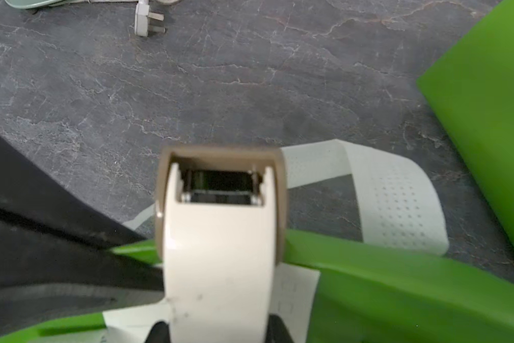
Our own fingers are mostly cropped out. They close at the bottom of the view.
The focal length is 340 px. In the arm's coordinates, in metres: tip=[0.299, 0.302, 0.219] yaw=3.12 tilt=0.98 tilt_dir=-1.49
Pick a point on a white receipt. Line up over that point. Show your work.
White receipt: pixel (295, 294)
Where the gripper would land: (216, 335)
Offset right in the picture ≈ 0.022 m
Offset up in the picture ≈ 0.009 m
Picture right, in the arm's axes = (cos(yaw), sin(yaw)) = (cos(3.12), sin(3.12)) = (-1.000, 0.022)
Picture up, in the arm's axes = (-sin(yaw), cos(yaw)) = (-0.022, -1.000)
Move = offset right × picture right + offset up × picture up = 0.022 × (-1.000, 0.022) + 0.009 × (-0.022, -1.000) = (-0.022, -0.009) m
Target = tip + move = (0.299, 0.302) + (-0.022, -0.009) = (0.277, 0.293) m
Length of the move = √((-0.022)² + (-0.009)²) = 0.024 m
Lined up before the move (within 0.02 m)? 0.024 ≥ 0.02, so no
